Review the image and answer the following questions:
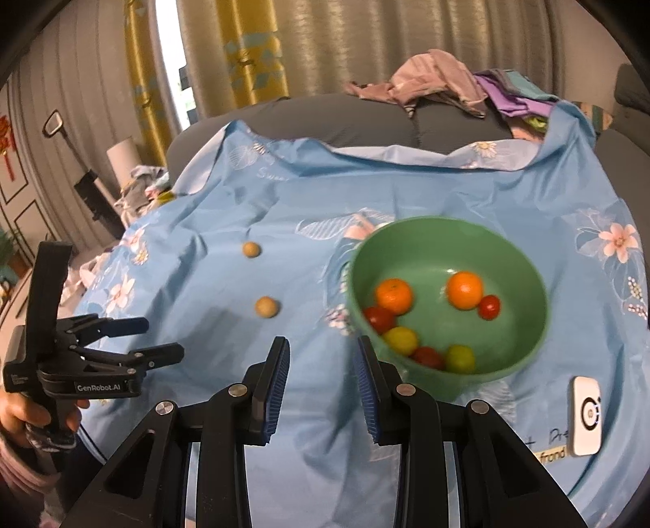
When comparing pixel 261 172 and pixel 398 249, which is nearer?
pixel 398 249

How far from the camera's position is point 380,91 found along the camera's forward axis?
520 millimetres

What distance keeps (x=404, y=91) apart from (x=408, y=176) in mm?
232

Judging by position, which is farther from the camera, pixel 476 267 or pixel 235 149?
pixel 235 149

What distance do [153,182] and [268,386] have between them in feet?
3.00

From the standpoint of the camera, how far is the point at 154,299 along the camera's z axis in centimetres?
30.1

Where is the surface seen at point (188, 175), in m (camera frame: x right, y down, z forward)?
(-0.401, -0.306, 0.621)

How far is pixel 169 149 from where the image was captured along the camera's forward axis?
0.63m

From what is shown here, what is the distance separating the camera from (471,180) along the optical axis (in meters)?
0.46

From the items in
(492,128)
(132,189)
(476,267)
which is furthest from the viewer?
(132,189)

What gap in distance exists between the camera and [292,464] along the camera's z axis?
0.552 ft

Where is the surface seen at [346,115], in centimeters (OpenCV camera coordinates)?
(5.7, -40.8, 53.0)

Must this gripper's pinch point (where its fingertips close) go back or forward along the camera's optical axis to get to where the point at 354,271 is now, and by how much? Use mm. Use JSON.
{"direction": "forward", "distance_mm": 101}

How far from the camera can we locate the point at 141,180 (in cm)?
64.2

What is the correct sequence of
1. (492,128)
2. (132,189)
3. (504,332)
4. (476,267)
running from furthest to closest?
(132,189) → (492,128) → (476,267) → (504,332)

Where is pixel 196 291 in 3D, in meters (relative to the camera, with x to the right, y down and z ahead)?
(-0.193, 0.019, 0.346)

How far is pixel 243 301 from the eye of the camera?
0.32 meters

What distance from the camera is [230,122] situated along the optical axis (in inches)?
21.05

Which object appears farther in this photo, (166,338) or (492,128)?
(492,128)

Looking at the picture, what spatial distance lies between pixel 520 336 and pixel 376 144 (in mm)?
524

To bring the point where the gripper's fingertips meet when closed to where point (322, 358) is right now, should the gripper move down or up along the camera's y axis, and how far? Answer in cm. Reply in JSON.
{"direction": "down", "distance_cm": 3.6}

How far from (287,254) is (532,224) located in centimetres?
48.7

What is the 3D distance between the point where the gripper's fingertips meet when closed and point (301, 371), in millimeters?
110

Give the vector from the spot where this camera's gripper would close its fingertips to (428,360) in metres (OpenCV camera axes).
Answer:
(0.092, 0.037, 0.071)

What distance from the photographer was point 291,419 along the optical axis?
18.2 cm

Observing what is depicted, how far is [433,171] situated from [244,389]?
60.0 centimetres

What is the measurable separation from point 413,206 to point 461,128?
0.30 m
